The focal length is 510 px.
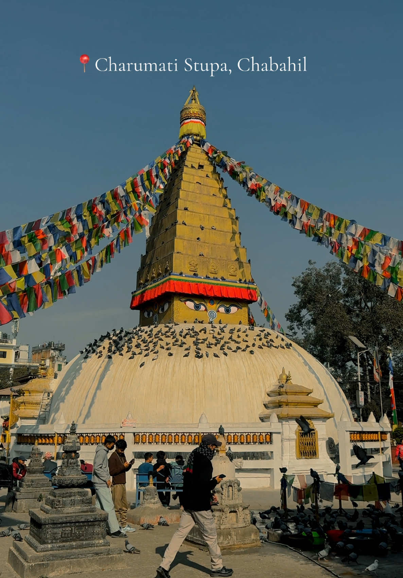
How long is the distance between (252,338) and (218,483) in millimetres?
14446

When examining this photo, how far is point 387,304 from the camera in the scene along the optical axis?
39.6 metres

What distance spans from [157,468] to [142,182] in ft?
49.7

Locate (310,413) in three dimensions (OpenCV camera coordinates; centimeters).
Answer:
(399, 453, 1870)

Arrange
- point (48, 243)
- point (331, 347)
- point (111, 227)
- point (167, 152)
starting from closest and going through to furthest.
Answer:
point (48, 243) → point (111, 227) → point (167, 152) → point (331, 347)

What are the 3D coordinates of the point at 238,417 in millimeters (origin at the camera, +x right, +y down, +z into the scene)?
(1419, 4912, 19531)

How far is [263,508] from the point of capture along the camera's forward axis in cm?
1328

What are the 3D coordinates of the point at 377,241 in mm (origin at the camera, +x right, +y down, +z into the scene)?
(5928, -1595, 17297)

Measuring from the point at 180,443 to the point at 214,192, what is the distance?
16373mm

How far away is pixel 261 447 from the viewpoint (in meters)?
17.8

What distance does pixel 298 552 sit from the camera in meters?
8.48

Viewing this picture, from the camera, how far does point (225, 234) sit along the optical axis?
28.3 metres

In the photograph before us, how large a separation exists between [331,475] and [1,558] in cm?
1300

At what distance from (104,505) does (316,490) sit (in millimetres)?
4282

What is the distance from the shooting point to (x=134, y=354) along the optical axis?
2170 cm

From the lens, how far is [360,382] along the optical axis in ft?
130

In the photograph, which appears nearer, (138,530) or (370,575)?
(370,575)

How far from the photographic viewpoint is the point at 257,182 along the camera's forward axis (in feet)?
83.3

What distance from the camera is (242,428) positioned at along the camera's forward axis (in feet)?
57.8

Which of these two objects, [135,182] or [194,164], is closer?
[135,182]

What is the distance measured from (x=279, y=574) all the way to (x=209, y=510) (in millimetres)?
1346

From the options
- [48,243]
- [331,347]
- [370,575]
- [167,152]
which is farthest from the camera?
[331,347]

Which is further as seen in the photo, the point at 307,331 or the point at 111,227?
the point at 307,331
